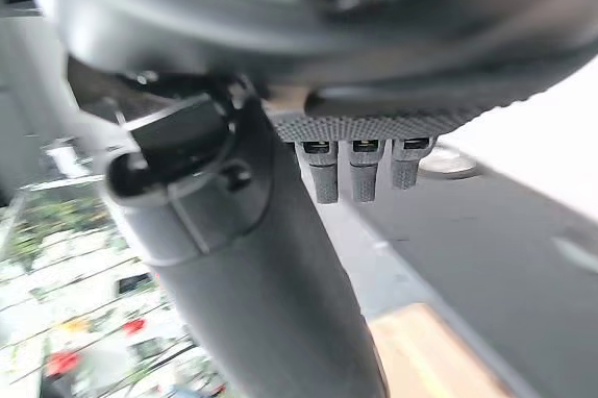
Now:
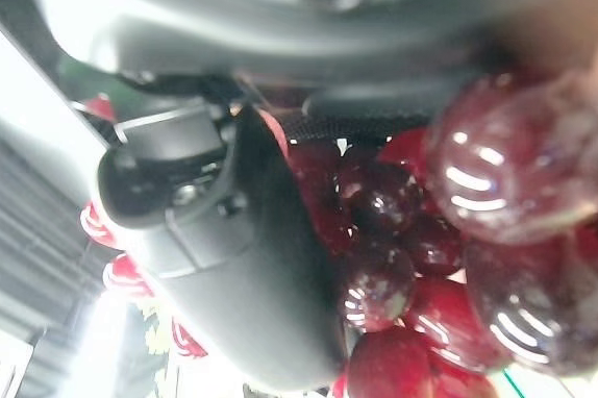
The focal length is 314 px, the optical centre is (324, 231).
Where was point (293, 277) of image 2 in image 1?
moved
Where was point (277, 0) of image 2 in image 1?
moved
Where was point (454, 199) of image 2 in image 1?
out of view
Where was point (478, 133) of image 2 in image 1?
out of view
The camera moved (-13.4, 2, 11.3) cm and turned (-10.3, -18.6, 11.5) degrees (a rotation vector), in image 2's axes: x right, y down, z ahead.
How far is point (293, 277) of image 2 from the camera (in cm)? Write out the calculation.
Same point in image 1: it moved, so can't triangulate
Depth by eye ≈ 6.6 cm
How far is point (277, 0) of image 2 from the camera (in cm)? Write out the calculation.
Same point in image 1: it moved, so can't triangulate
Depth by eye ≈ 4.2 cm
